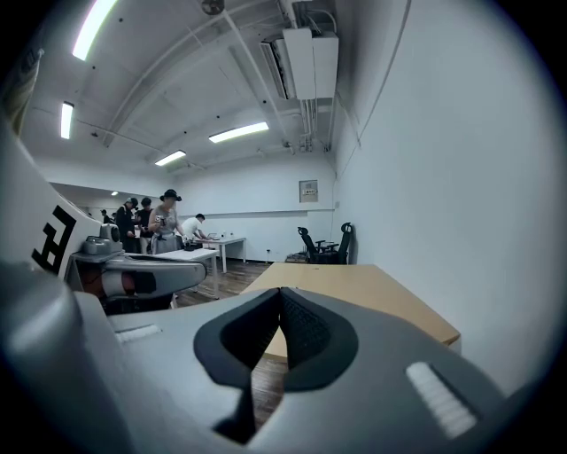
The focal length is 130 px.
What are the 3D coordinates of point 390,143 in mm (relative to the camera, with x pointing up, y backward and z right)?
(574, -731, 790)

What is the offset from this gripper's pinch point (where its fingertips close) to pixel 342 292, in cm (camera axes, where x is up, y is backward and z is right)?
(-35.7, -59.2, 36.7)

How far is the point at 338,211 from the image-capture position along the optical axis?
2854 millimetres

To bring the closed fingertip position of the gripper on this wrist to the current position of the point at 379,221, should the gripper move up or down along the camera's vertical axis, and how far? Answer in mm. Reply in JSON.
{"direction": "up", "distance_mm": 63}

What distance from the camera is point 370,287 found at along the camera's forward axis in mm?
692

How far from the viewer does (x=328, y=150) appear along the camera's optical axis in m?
2.972

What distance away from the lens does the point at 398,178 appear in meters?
0.714

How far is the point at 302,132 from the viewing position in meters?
2.641

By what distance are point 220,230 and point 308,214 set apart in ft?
8.679

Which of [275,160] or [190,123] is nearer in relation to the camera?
[190,123]

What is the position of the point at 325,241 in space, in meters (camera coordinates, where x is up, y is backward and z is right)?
(-0.439, -2.967, 1.014)

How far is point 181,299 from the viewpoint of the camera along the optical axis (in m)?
1.603

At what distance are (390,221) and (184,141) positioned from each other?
4.129 meters

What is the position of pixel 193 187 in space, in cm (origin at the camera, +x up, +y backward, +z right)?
(117.8, -401.1, -295.7)

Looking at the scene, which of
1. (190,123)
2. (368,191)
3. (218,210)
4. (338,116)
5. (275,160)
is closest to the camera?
(368,191)

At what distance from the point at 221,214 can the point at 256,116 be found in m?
2.746

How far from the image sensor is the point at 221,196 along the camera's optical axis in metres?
3.735

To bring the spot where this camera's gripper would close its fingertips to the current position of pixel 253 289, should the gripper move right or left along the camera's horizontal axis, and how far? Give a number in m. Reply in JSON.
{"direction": "left", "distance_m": 0.164}

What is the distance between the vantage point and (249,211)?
3543 millimetres

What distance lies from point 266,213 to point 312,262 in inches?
69.17

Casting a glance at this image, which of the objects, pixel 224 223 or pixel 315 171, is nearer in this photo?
pixel 315 171

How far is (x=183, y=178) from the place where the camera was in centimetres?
413.4

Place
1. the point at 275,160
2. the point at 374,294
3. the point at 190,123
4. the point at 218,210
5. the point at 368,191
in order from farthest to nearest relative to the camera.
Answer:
the point at 218,210 > the point at 275,160 > the point at 190,123 > the point at 368,191 > the point at 374,294

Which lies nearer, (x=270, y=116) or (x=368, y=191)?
(x=368, y=191)

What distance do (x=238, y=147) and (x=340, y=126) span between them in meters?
2.497

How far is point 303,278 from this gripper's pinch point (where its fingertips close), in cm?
91.9

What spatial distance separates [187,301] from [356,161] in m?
3.064
